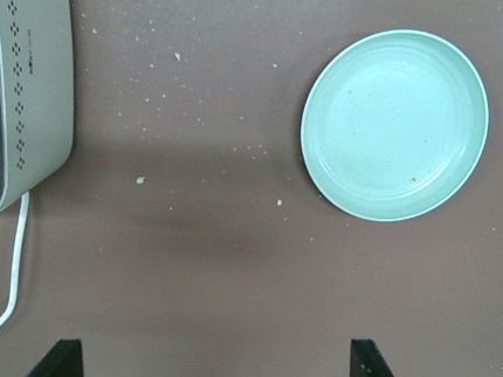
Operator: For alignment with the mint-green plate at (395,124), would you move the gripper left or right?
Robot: right
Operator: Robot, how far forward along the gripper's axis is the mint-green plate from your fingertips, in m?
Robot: 0.329
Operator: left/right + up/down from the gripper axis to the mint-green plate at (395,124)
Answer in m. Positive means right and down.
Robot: [0.169, -0.090]
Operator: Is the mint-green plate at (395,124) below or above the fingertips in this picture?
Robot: above
